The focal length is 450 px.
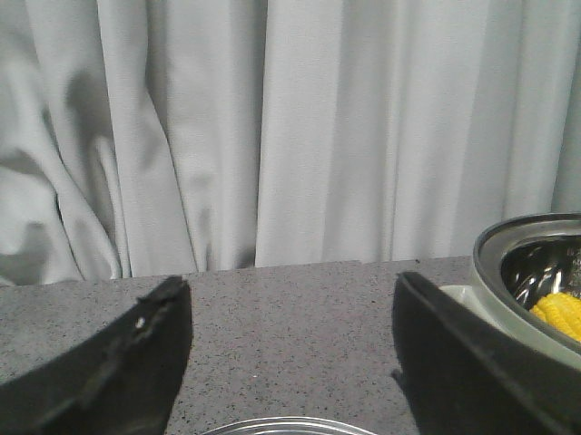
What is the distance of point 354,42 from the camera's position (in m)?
0.509

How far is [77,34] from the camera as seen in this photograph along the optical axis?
0.463m

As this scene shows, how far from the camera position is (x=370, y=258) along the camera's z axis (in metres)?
0.605

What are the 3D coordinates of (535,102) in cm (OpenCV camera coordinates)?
(30.2, -11.9, 55.9)

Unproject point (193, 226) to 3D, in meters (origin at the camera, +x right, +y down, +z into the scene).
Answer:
(-0.121, 0.034, 0.559)

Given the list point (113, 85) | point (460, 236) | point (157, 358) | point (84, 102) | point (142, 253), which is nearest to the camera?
point (157, 358)

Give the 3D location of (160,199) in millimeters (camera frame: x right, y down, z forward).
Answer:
(-153, 1, 524)

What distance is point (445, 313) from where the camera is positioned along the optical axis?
0.086 meters

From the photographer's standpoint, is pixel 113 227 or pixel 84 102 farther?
pixel 113 227

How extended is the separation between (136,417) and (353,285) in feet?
1.544

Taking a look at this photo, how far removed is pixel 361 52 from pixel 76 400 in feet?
1.674

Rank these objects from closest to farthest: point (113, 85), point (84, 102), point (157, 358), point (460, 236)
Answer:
1. point (157, 358)
2. point (113, 85)
3. point (84, 102)
4. point (460, 236)

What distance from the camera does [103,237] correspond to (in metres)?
0.536

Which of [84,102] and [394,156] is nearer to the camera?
[84,102]

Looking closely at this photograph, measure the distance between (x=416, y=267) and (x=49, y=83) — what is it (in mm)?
481

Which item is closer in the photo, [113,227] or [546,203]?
[113,227]

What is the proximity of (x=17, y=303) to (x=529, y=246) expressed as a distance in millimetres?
502

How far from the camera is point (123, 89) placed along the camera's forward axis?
0.469m

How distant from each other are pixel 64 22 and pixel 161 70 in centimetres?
10.2

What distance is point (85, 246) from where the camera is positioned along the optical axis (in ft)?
1.746

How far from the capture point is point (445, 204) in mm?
579

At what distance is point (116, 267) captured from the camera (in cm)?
54.7

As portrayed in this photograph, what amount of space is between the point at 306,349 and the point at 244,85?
288 mm
